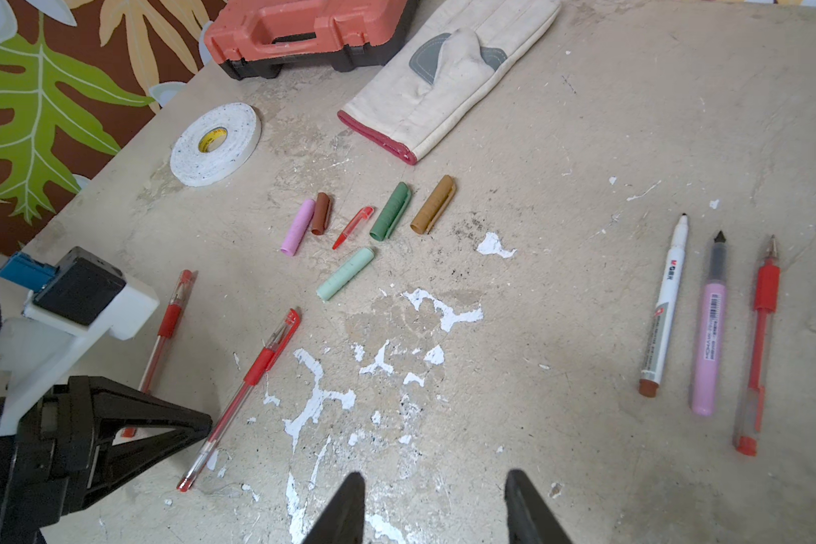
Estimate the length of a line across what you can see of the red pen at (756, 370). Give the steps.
Actual span ≈ 13.4 cm
Edge pixels: (744, 454), (775, 239)
Span in pixels = √((775 − 744)² + (454 − 239)²) = 217 px
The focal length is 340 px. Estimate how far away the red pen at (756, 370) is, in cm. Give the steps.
Depth = focal length × actual span / span in pixels = 340 × 13.4 / 217 = 21.0 cm
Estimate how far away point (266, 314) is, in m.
0.306
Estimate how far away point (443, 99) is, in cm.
34.4
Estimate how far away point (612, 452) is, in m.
0.204
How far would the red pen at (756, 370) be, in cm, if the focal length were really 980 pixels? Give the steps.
Depth = focal length × actual span / span in pixels = 980 × 13.4 / 217 = 60.5 cm
